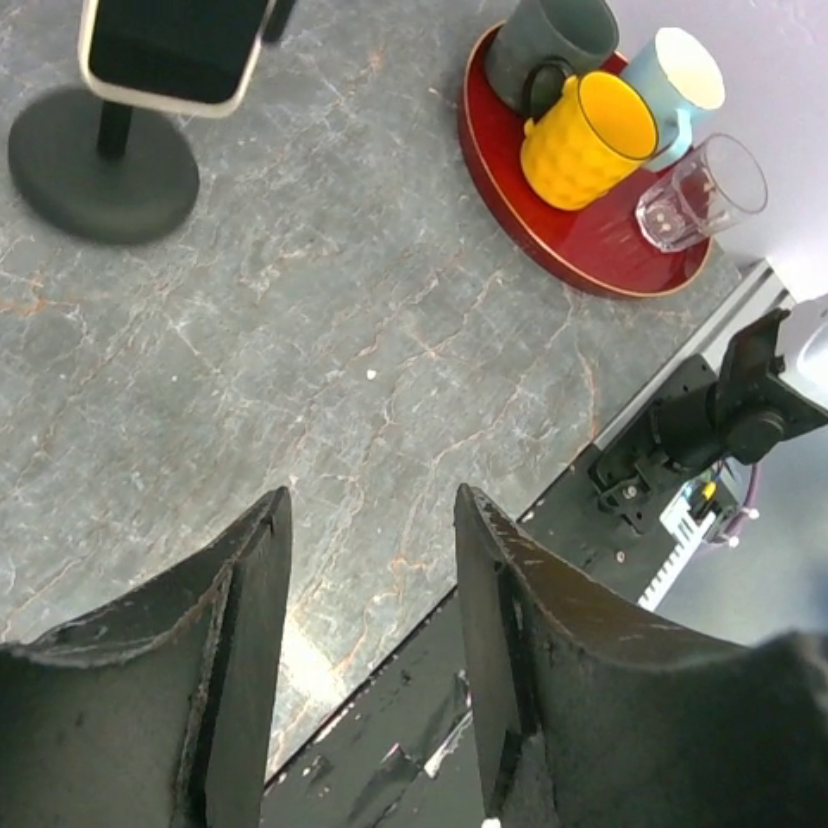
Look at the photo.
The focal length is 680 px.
If the gripper moves 9.9 centimeters in the direction it points, is it still short of the phone, or not? yes
How far is the fingertip position from the black stand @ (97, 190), in centimetres? around 34.8 centimeters
sideways offset the phone vs gripper
In centimetres, please. 9.3 centimeters to the left
